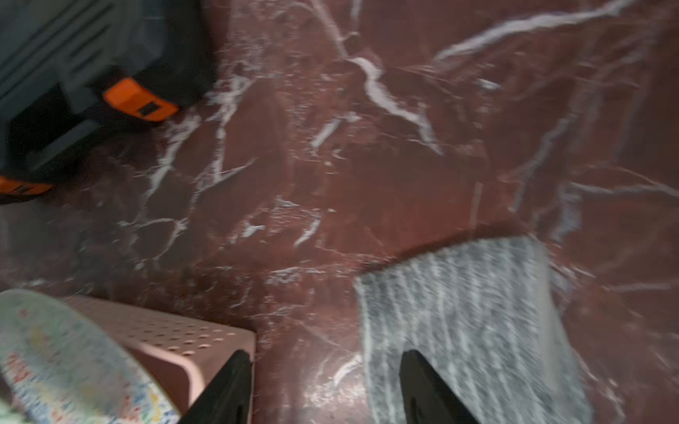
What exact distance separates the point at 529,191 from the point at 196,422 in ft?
0.752

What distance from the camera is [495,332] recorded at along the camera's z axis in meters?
0.189

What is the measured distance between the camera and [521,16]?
20.8 centimetres

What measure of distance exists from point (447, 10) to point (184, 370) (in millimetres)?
322

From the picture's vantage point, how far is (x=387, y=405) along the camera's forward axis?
195mm

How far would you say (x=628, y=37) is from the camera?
19.0 centimetres

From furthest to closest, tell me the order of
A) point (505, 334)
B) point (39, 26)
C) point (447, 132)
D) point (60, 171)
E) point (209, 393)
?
point (60, 171) > point (39, 26) > point (447, 132) > point (505, 334) > point (209, 393)

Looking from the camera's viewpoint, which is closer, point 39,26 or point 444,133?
point 444,133

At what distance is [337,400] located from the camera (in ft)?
0.740

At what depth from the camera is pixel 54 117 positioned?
0.933 feet

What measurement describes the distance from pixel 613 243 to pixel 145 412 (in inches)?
14.53

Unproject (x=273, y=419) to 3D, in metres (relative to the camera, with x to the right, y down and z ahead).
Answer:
(-0.061, 0.177, 0.239)

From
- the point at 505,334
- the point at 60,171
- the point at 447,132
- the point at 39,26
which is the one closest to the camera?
the point at 505,334

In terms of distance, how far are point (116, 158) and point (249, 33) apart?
0.733 ft

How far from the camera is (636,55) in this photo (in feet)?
0.618

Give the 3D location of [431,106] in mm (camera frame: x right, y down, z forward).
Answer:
(74, -81, 222)

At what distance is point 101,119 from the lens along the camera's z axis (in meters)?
0.253

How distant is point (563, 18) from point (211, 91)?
1.031 feet

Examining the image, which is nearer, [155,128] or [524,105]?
[524,105]

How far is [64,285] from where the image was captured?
332 mm

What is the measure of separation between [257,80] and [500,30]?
217mm

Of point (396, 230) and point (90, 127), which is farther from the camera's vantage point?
point (90, 127)

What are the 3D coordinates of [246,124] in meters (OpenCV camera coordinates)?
(-0.097, -0.085, 0.270)
